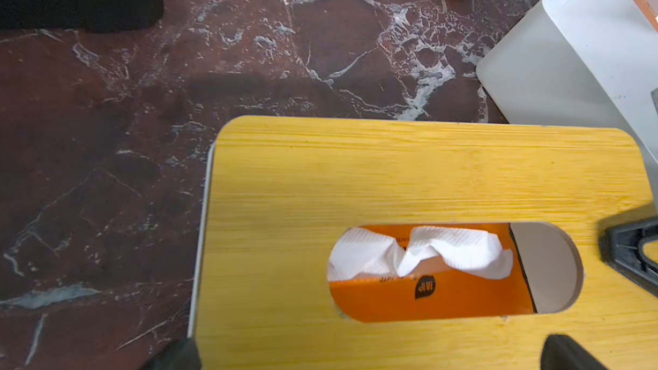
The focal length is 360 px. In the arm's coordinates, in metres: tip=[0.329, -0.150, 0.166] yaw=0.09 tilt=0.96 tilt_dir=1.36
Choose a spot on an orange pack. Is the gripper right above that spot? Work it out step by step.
Orange pack: at (440, 300)
Spot straight below the gripper: (326, 343)
Error right in the picture ≈ 0.063 m
Error up in the picture ≈ 0.015 m
Picture right, in the arm's axes = (cos(yaw), sin(yaw)) = (cos(0.09), sin(0.09)) = (0.996, 0.090)
Picture up, in the arm's axes = (-sin(yaw), cos(yaw)) = (-0.090, 0.996)
Move = error right · picture right + error up · picture up = 0.063 · (0.996, 0.090) + 0.015 · (-0.090, 0.996) = (0.061, 0.021) m
New position = tip + move = (0.329, -0.150) + (0.061, 0.021) = (0.390, -0.129) m
Length of the move = √(0.061² + 0.021²) = 0.065 m
Lined up (within 0.02 m)? 0.065 ≥ 0.02, so no
